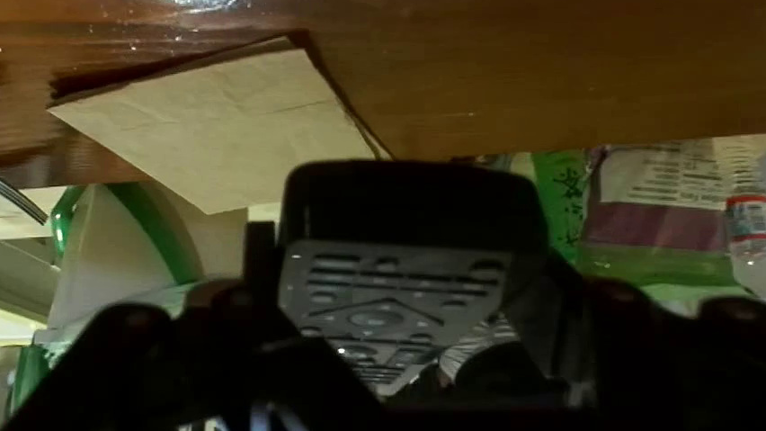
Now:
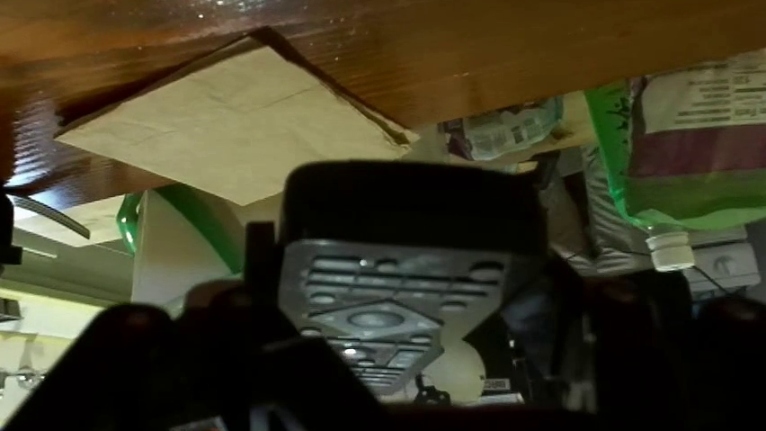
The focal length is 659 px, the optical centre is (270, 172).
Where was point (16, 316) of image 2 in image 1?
out of view
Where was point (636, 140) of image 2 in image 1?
[591, 207]
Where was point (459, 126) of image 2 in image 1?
hidden
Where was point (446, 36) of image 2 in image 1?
[468, 72]
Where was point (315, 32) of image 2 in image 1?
[348, 45]
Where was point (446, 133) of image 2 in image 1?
hidden
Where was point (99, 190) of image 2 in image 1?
[63, 175]
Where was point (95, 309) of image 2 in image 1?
out of view
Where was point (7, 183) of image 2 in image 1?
out of view
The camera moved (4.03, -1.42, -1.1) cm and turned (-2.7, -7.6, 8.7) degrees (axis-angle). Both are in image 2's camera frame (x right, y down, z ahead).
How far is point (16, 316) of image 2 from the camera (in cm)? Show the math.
Same point in image 1: out of view, so can't triangulate
Estimated depth ≈ 152.6 cm
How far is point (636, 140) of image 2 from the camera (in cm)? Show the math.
Same point in image 1: (591, 207)
Lens distortion: small
With the camera's turn undone = (591, 207) rotated by (2.7, 7.6, -8.7) degrees = (707, 118)
Shift in x = 707 − 636 = 71 px
Pixels from centre = 707 − 270 = 437 px
Depth = (focal length × move right − pixels from centre × move ahead) ÷ shift = (659 × 4.03 − 437 × (-1.1)) ÷ 71 = (2655.77 − (-480.7)) ÷ 71 = 3136.47 ÷ 71 = 44.2 cm
